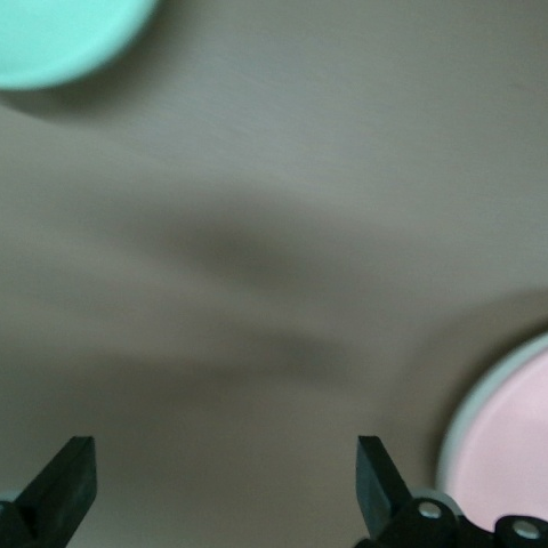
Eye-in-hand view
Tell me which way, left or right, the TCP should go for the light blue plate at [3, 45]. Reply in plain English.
Aligning the TCP with the light blue plate at [3, 45] requires a shift to the left.
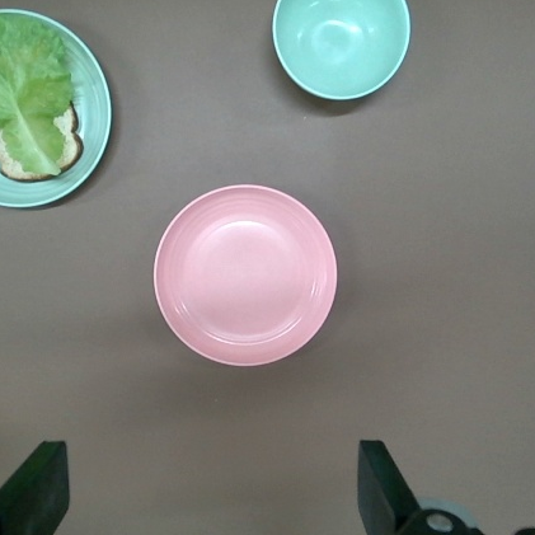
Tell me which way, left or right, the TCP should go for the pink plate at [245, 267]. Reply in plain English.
Aligning the TCP with the pink plate at [245, 267] requires a shift to the right.
